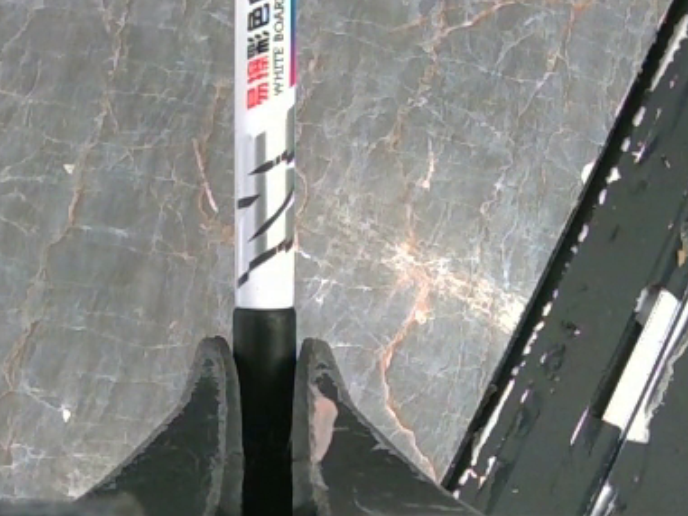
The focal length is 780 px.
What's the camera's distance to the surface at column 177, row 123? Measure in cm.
34.6 centimeters.
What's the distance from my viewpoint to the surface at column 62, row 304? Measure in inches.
12.9 inches.
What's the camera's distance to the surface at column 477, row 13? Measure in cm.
38.3 centimeters.
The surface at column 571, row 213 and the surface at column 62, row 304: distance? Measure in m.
0.241 meters.
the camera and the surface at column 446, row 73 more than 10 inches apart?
Yes.
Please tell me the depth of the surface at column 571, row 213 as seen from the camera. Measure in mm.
385 millimeters.
